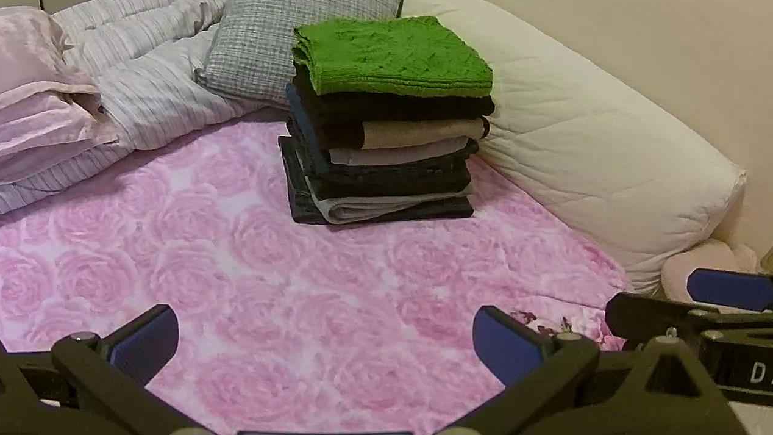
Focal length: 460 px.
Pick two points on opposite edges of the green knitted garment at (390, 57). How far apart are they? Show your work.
True size: about 30.7 cm
Edges: (294, 57), (480, 57)
Size in the image = 480 - 294 = 186 px
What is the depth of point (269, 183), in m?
0.84
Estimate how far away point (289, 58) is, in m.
0.89
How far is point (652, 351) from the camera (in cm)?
7.5
